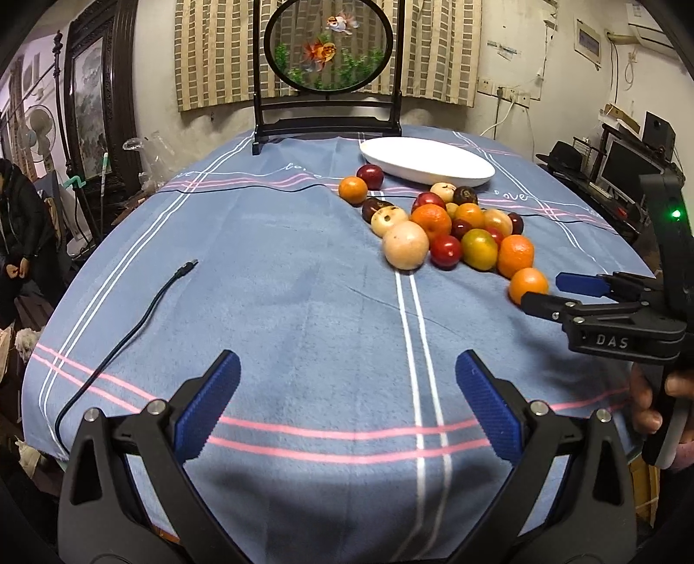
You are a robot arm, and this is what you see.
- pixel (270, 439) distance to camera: 4.7 inches
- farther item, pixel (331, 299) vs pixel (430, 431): pixel (331, 299)
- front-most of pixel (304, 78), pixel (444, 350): pixel (444, 350)
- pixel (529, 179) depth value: 18.4 inches
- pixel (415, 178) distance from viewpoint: 14.7 inches
